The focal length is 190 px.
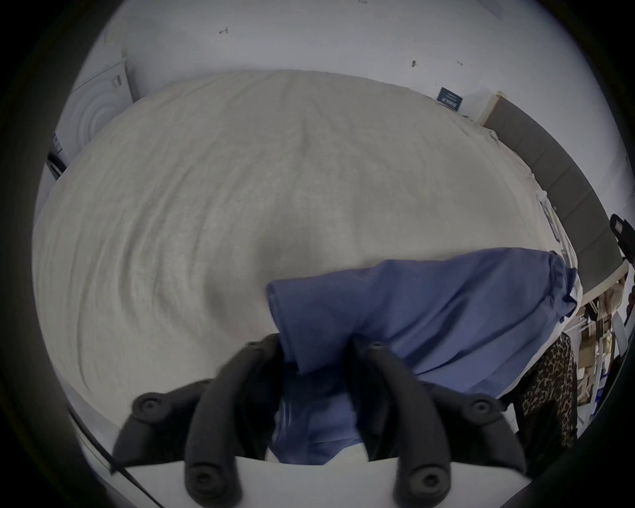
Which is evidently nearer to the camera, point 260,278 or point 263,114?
point 260,278

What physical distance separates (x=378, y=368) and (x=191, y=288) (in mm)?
130

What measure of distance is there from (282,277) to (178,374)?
0.105 metres

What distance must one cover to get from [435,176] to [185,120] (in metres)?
0.433

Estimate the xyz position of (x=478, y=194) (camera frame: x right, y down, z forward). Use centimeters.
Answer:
(27.6, -10.3, 23.3)

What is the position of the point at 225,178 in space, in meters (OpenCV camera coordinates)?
(-0.094, -0.077, 0.166)

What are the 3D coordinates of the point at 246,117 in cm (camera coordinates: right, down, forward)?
(-11.3, -21.7, 23.1)

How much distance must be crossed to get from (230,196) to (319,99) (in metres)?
0.310

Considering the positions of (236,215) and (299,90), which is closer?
(236,215)

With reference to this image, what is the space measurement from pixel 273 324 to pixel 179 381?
0.271ft

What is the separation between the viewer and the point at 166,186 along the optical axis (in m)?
0.153

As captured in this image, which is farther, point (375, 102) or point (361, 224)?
point (375, 102)

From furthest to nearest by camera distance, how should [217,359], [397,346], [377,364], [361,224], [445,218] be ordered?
[445,218], [361,224], [397,346], [217,359], [377,364]

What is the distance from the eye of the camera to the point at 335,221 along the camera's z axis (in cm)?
15.8

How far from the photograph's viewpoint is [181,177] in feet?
0.532

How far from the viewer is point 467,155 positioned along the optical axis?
308 millimetres

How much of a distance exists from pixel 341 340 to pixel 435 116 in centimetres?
68.4

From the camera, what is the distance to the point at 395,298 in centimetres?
13.7

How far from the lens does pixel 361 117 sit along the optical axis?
0.894ft

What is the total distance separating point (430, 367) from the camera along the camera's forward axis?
12.4 centimetres

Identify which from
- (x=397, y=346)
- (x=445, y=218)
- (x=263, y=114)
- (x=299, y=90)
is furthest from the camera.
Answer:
(x=299, y=90)

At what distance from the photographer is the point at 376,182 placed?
0.191 meters

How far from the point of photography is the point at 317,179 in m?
0.179
